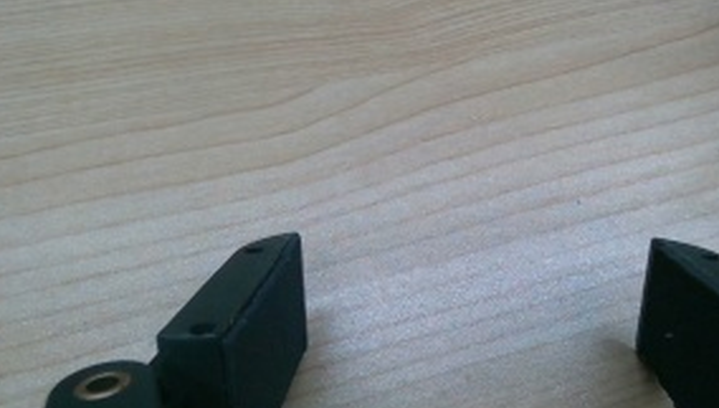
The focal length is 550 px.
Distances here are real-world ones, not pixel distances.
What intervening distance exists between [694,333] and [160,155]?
0.387ft

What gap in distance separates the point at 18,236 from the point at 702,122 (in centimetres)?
16.3

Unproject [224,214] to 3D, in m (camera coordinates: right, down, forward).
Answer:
(-0.030, 0.003, 0.127)

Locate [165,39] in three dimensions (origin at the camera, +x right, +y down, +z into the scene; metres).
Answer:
(-0.052, -0.044, 0.159)

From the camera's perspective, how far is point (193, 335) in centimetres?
6.4

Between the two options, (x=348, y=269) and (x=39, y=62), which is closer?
(x=348, y=269)

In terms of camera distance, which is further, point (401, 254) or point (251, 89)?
point (251, 89)

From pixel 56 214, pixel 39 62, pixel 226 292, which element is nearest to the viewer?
pixel 226 292

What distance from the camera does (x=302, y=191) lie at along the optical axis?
5.08 inches

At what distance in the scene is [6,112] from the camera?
147mm

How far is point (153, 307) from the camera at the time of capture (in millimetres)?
115

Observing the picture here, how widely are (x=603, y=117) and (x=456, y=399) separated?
0.267 feet

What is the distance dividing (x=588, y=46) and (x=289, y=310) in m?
0.115

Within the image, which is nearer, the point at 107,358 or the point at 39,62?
the point at 107,358

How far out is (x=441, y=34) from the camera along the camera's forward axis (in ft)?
0.508

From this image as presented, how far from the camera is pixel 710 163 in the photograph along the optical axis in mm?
126

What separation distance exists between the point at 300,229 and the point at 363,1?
78mm

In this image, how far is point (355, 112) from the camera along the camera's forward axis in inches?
5.54

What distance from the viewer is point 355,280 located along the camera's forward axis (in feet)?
0.380

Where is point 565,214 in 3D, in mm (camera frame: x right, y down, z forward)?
(47, 2, 121)

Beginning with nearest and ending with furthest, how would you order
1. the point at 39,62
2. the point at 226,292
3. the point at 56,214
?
the point at 226,292 < the point at 56,214 < the point at 39,62

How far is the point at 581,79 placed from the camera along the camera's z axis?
0.470 ft

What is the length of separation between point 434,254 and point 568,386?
38 millimetres
